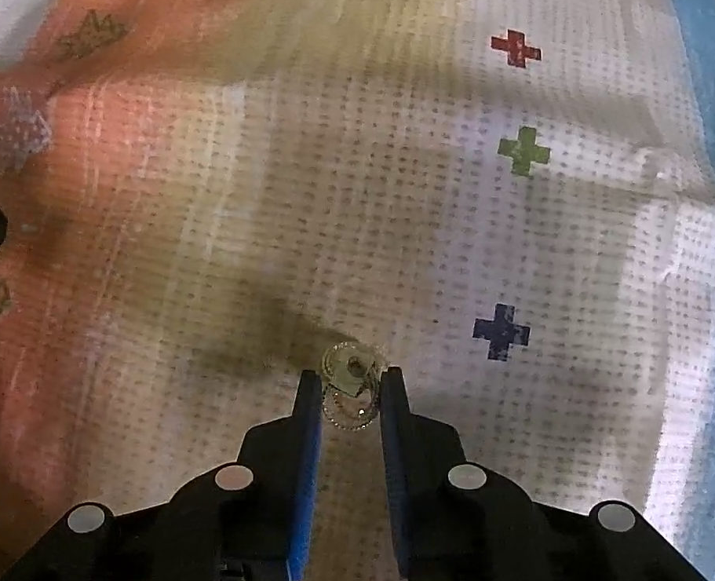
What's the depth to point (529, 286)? Roughly 13.5 centimeters from the viewpoint.
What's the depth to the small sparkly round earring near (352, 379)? Roughly 13.2 centimeters from the viewpoint.
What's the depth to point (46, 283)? Roughly 14.5 centimeters from the viewpoint.
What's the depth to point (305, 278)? Roughly 14.1 centimeters from the viewpoint.
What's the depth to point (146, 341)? Roughly 13.9 centimeters from the viewpoint.
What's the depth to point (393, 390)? Roughly 10.9 centimeters from the viewpoint.
